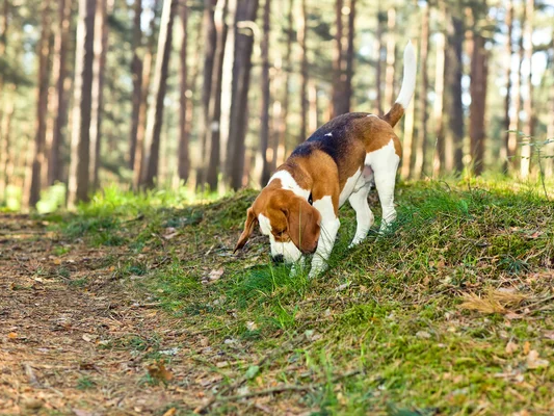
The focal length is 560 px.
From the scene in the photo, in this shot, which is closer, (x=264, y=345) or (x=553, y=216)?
(x=264, y=345)

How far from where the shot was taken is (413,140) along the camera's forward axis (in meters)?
26.0

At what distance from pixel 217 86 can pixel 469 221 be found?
485 inches

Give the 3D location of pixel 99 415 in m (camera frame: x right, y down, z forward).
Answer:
(-1.03, 1.20, 3.26)

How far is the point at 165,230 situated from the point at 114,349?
373 centimetres

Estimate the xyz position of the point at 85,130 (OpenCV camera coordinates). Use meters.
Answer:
(-4.81, -1.95, 14.16)

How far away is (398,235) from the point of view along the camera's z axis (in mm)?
5434

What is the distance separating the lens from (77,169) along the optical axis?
45.7 feet

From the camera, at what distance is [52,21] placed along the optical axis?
28.8 metres

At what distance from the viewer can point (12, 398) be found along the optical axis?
3.37 meters

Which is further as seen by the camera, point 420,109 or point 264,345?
point 420,109

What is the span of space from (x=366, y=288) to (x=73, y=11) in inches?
1033

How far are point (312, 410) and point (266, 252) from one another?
3418 mm

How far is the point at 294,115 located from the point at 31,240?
4192 centimetres

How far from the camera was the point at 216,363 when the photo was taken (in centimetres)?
408

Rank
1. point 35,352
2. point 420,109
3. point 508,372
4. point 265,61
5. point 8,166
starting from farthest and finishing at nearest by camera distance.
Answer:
point 8,166
point 420,109
point 265,61
point 35,352
point 508,372

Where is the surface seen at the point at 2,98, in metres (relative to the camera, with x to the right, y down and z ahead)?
(-12.98, -5.19, 26.70)

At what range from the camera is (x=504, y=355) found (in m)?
3.46

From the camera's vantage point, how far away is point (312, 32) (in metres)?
32.9

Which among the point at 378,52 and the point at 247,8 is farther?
the point at 378,52

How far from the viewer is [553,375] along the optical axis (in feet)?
10.5

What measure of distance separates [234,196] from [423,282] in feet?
14.7

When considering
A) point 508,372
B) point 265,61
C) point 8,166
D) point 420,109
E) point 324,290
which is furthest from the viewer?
point 8,166
